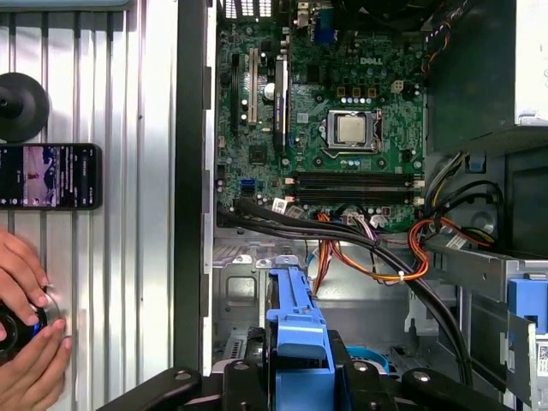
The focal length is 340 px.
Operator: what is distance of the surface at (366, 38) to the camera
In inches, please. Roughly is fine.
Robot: 16 in
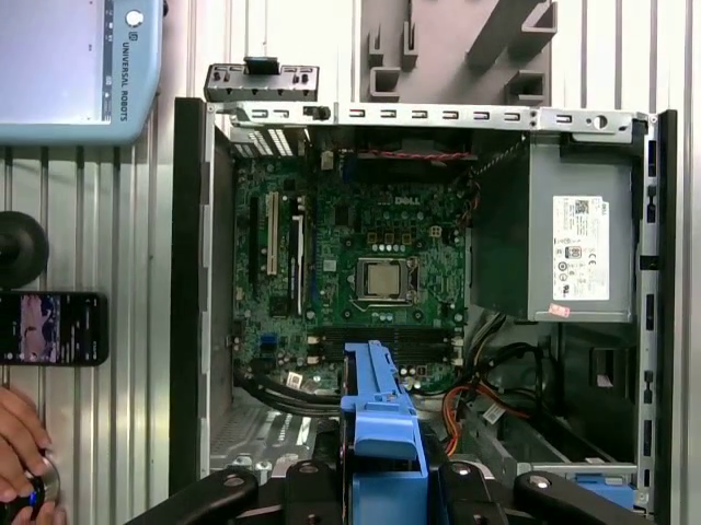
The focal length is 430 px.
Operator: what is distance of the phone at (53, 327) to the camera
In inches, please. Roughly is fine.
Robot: 18 in
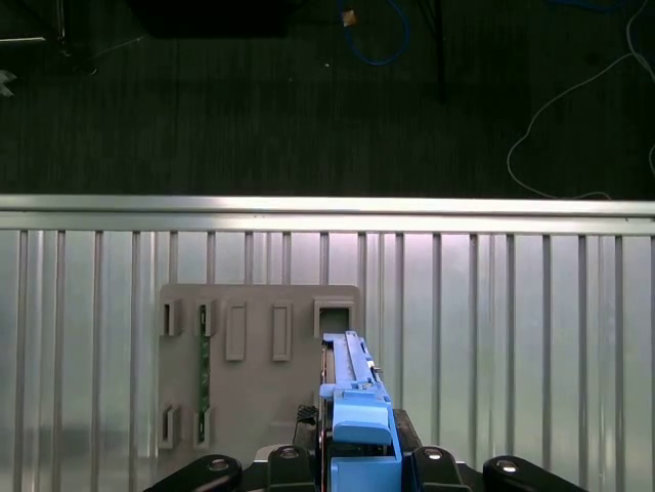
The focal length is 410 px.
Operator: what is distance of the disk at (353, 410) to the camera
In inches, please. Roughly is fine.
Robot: 5 in
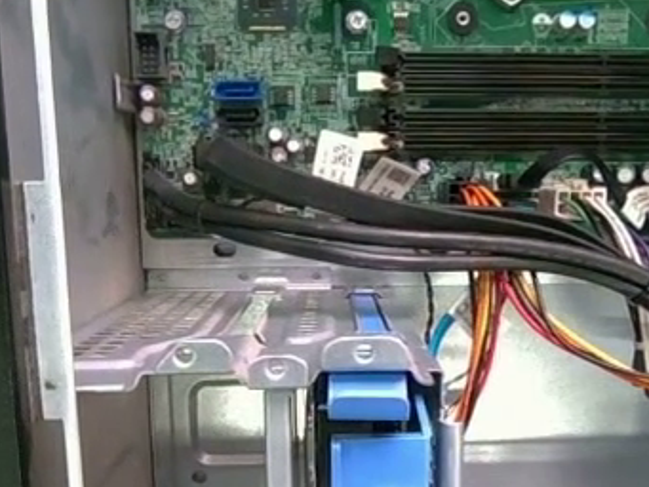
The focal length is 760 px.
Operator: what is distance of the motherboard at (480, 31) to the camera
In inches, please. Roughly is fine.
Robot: 11 in
